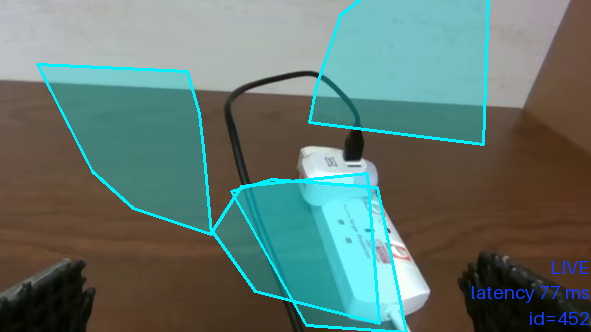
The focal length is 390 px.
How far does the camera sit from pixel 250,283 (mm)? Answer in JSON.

{"answer_mm": 306}

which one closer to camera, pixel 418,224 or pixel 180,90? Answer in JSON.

{"answer": "pixel 418,224"}

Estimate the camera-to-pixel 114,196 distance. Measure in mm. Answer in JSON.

{"answer_mm": 369}

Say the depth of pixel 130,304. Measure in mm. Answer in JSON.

{"answer_mm": 275}

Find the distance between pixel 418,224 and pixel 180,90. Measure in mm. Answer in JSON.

{"answer_mm": 408}

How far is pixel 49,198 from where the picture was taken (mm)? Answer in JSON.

{"answer_mm": 355}

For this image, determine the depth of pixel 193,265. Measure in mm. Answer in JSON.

{"answer_mm": 313}

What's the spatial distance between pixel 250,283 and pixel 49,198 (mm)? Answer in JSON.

{"answer_mm": 216}

